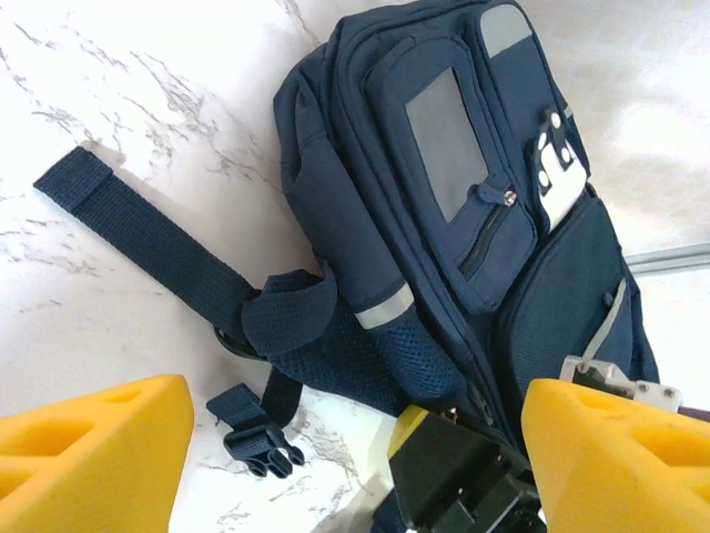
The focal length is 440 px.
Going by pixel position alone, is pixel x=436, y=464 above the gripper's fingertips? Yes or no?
No
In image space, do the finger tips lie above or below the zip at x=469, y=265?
Below
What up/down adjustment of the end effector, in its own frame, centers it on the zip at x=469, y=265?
Down by 2.5 inches
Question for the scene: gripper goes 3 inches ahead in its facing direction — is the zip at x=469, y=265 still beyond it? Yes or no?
Yes
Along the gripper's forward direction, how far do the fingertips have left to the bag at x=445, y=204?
7.0 inches
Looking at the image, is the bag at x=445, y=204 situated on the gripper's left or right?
Right
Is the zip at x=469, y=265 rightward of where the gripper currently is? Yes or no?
Yes
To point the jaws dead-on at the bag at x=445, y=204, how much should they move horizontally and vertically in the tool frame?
Right by 2.0 inches / down by 1.0 inches
